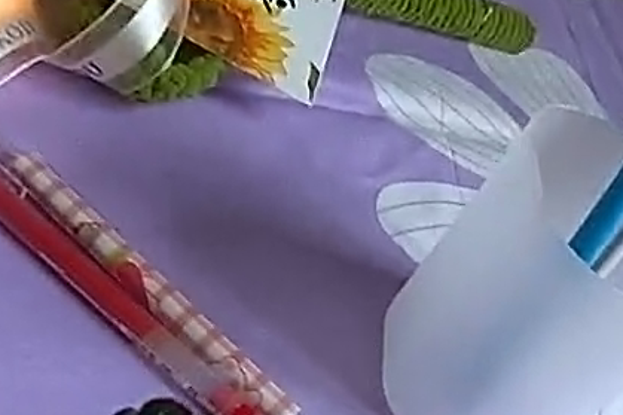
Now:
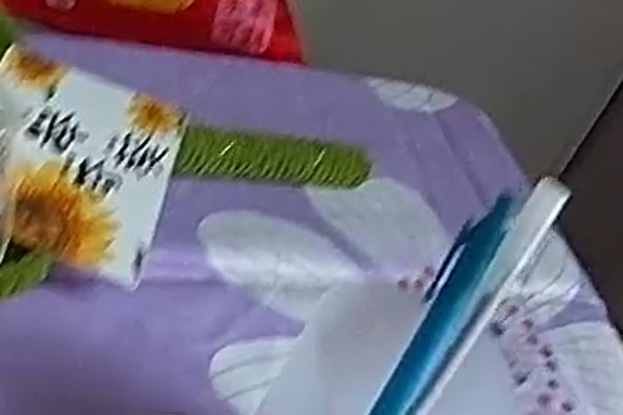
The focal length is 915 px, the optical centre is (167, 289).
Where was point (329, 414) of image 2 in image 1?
[543, 227]
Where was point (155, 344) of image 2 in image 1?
[320, 172]
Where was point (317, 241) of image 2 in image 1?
[481, 97]
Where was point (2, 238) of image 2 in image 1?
[175, 36]
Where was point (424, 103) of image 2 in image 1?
out of view
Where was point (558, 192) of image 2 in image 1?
out of view
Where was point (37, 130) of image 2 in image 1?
out of view
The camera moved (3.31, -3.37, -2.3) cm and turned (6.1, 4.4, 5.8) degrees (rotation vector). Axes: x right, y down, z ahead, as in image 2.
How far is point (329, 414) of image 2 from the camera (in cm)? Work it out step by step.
Match in image 1: (543, 227)
Lens distortion: too large to triangulate
Estimated depth ≈ 23.8 cm
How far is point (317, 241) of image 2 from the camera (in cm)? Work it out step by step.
Match in image 1: (481, 97)
Lens distortion: too large to triangulate
Estimated depth ≈ 42.9 cm
